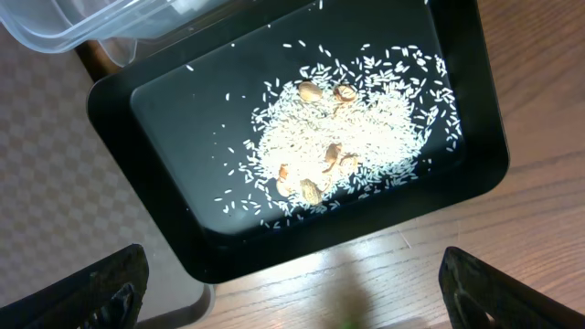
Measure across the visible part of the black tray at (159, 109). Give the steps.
Physical size ≈ 26.9 cm
Edge pixels: (128, 179), (487, 57)
Size in the image = √((487 - 128)² + (179 - 57)²) = 379 px
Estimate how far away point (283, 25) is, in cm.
22.3
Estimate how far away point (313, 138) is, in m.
0.248
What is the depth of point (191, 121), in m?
0.250
